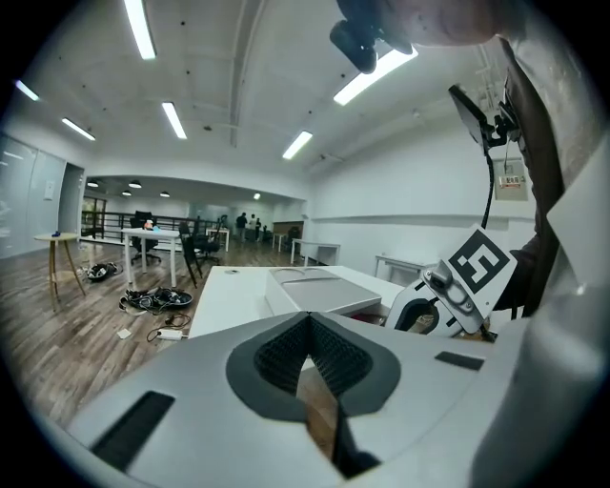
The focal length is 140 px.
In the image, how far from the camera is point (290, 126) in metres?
2.77

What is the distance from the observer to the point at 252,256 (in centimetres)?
413.0

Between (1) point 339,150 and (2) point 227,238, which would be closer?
(1) point 339,150

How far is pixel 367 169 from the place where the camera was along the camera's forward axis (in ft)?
9.22

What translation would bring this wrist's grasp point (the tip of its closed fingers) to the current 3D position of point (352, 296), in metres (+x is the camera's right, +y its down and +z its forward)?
(0.085, 0.061, 0.170)

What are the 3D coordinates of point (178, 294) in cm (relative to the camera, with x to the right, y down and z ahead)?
(-146.4, 61.1, 126.7)

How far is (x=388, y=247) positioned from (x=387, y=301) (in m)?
2.37

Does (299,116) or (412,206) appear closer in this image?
(412,206)

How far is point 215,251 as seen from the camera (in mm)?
2798

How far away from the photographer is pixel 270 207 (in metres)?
5.63

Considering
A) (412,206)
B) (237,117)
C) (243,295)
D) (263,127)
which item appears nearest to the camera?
(243,295)

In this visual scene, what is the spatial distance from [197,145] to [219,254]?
325.2cm

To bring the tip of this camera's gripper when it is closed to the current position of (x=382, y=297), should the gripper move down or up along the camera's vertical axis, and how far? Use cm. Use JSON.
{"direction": "down", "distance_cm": 15.5}

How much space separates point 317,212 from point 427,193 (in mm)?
3123

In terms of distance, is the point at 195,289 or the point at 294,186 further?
the point at 294,186

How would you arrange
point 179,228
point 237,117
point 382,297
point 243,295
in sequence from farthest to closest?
point 237,117 > point 179,228 > point 382,297 > point 243,295

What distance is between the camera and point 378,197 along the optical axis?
2.59m

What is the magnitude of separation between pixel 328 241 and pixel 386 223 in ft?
6.06

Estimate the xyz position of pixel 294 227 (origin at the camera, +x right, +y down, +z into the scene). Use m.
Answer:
(-0.469, -0.546, 5.479)

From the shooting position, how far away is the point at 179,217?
4.07m

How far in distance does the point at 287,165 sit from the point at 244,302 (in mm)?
4866

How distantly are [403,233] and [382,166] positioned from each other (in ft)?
4.52

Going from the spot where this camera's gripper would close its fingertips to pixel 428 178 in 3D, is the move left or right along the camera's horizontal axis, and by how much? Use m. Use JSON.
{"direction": "right", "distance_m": 1.864}

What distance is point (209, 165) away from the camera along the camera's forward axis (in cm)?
336.6

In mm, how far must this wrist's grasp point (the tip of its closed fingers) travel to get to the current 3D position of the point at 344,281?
288

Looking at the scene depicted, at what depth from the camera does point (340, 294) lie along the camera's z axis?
295 mm

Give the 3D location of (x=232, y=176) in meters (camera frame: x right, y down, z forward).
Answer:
(-2.188, -1.889, 3.722)
